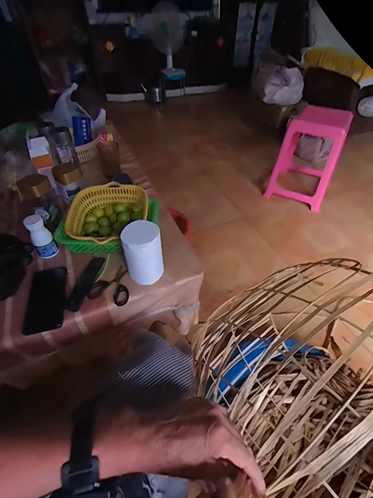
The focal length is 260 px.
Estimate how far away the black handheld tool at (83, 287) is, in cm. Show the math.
Edge pixels: (98, 257), (71, 311)
Actual size parallel to the image plane ≈ 13.9 cm
Apparent size = √((98 - 71)² + (311 - 257)²) = 60 px
Depth = focal length × actual size / apparent size = 260 × 13.9 / 60 = 60.2 cm
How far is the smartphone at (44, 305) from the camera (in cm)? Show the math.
Edge pixels: (52, 268), (41, 332)
Actual size parallel to the image plane ≈ 14.2 cm
Apparent size = √((52 - 41)² + (332 - 268)²) = 65 px
Depth = focal length × actual size / apparent size = 260 × 14.2 / 65 = 56.8 cm
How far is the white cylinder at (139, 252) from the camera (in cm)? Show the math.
Edge pixels: (137, 220), (147, 285)
Actual size parallel to the image plane ≈ 14.8 cm
Apparent size = √((147 - 137)² + (285 - 220)²) = 66 px
Depth = focal length × actual size / apparent size = 260 × 14.8 / 66 = 58.3 cm
